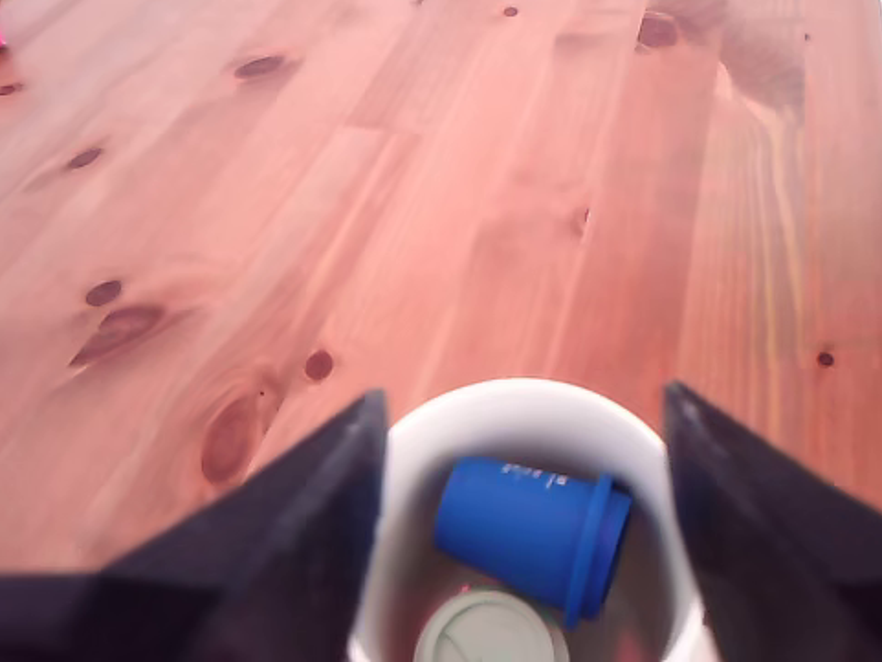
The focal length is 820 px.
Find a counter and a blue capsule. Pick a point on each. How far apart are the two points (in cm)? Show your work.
Counter: at (448, 149), depth ≈ 41.2 cm
Blue capsule: at (529, 525), depth ≈ 19.3 cm
Gap across the image ≈ 11.3 cm
Depth gap = 41.2 - 19.3 = 21.9 cm
Distance = √(gap across the image² + depth gap²) = √(11.3² + 21.9²) = 24.6 cm
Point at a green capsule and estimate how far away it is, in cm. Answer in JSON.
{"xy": [483, 635], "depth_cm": 19.2}
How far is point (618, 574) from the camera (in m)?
0.231
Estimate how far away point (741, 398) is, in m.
0.294
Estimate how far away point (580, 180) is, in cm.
38.7
